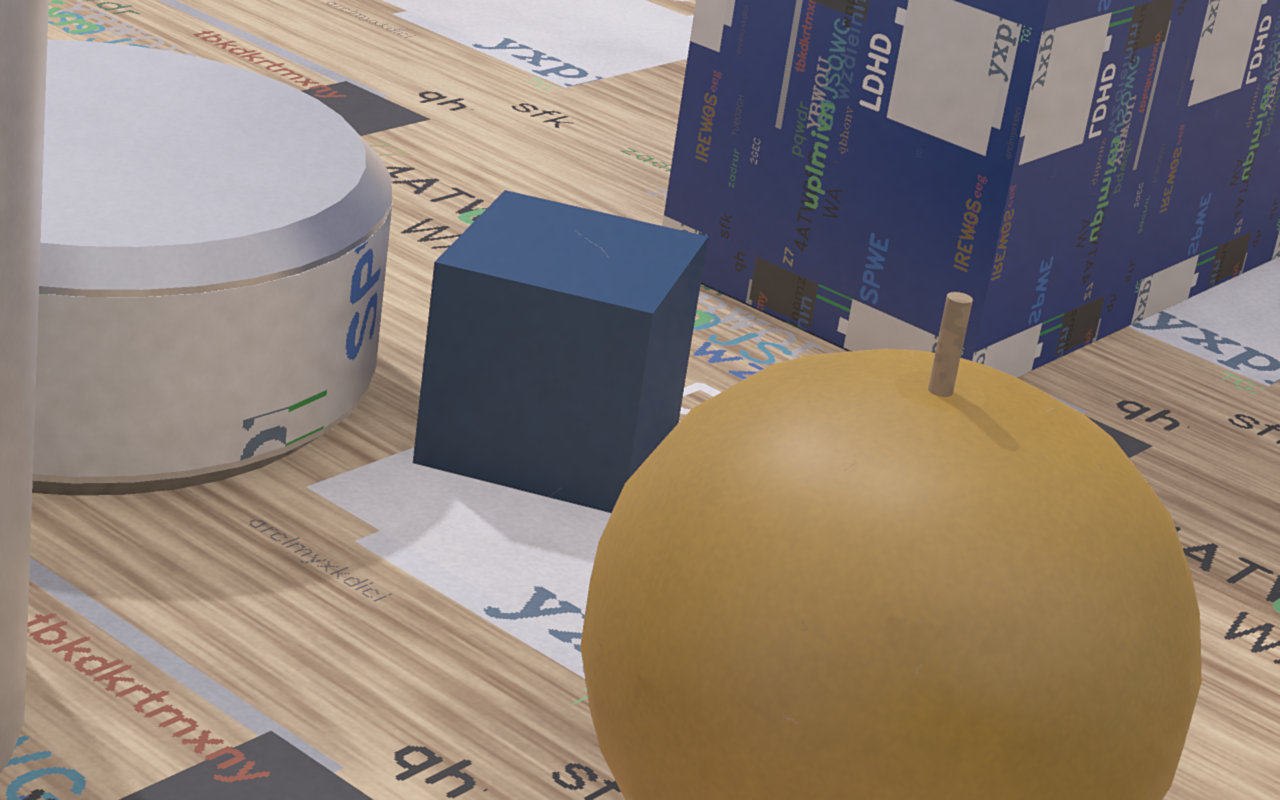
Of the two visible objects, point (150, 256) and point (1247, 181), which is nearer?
point (150, 256)

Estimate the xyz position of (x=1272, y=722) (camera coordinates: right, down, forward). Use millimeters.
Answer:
(79, 40, 314)

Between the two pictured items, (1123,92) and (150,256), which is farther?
(1123,92)

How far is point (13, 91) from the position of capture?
0.768ft

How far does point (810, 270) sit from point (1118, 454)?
0.491 feet

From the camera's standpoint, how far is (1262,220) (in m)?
0.45

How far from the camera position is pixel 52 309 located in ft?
1.01

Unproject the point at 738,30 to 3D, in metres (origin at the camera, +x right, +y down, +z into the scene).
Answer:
(0.015, -0.058, 0.395)

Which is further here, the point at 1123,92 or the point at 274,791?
the point at 1123,92

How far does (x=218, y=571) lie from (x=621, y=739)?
83mm

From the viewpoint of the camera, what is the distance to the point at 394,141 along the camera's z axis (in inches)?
17.93

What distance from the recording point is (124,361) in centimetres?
31.4

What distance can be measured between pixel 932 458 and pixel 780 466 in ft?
0.05

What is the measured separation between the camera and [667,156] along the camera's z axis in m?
0.47

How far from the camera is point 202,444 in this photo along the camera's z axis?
0.32 meters

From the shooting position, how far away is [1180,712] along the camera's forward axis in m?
0.25

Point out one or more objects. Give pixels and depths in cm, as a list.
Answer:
- cube [556, 348]: 33.2 cm

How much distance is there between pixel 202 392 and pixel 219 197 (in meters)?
0.03
